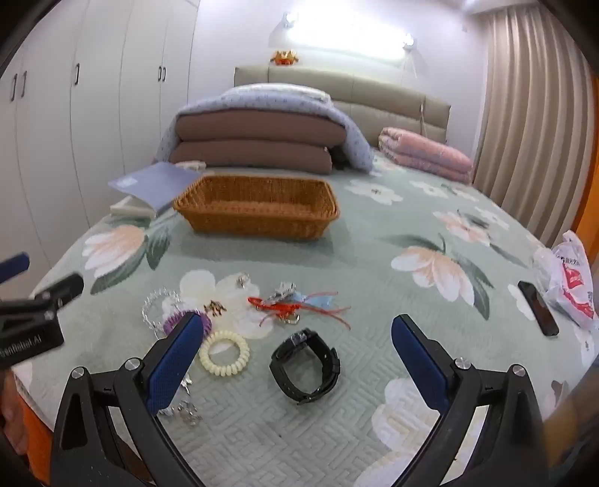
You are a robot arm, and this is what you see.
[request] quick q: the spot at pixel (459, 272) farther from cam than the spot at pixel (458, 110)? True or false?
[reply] False
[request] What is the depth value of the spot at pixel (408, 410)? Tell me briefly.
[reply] Roughly 0.170 m.
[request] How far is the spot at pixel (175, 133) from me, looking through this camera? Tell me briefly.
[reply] Maybe 0.700 m.
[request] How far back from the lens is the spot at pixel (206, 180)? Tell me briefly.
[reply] 0.474 m.
